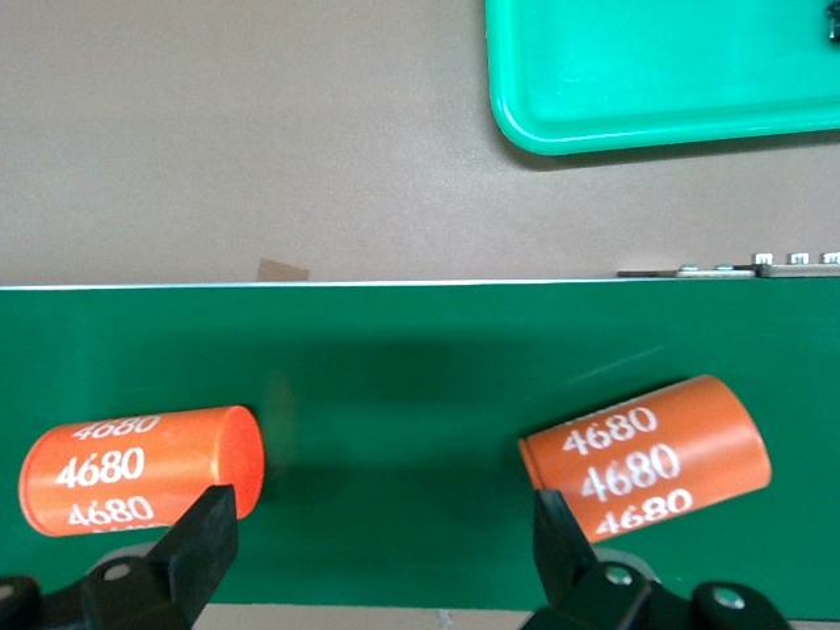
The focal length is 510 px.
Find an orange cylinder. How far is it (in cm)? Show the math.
Pixel: (672, 452)
Edge pixels: (627, 402), (666, 519)
Apparent span = sqrt((666 - 627)^2 + (519 - 402)^2) = 123 px
Actual span ≈ 4.3 cm
Depth = focal length * actual span / apparent span = 510 * 4.3 / 123 = 17.8 cm
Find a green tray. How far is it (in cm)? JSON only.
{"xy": [601, 75], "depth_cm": 26.8}
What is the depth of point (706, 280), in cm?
20.9
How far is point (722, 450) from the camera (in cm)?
17.7
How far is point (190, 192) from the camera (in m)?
0.290
